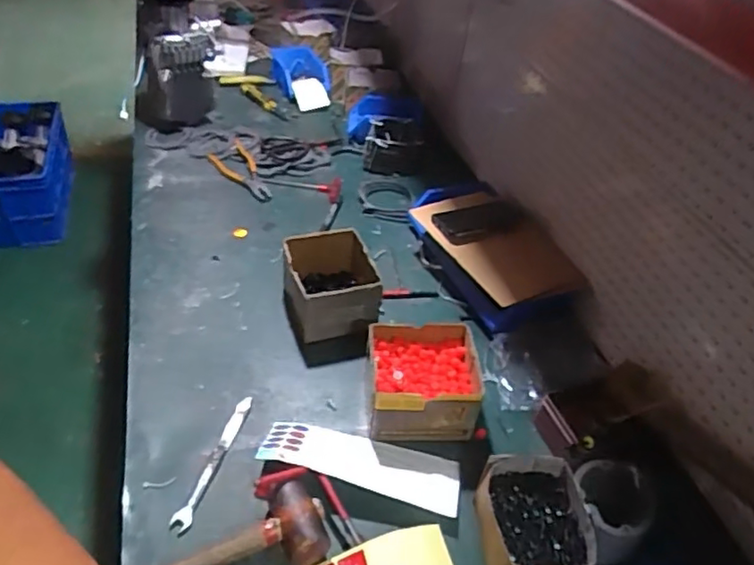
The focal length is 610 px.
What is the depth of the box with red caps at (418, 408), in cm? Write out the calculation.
Edge pixels: (425, 324), (425, 441)
Actual size ~ 16.8 cm
Size in the image = 441 - 324 = 117 px
Distance from the camera = focal length * actual size / size in the image = 610 * 16.8 / 117 = 87.6 cm
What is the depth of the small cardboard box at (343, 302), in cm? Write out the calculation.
Edge pixels: (332, 230), (332, 339)
Actual size ~ 18.0 cm
Size in the image = 339 - 230 = 109 px
Distance from the camera = focal length * actual size / size in the image = 610 * 18.0 / 109 = 100.7 cm
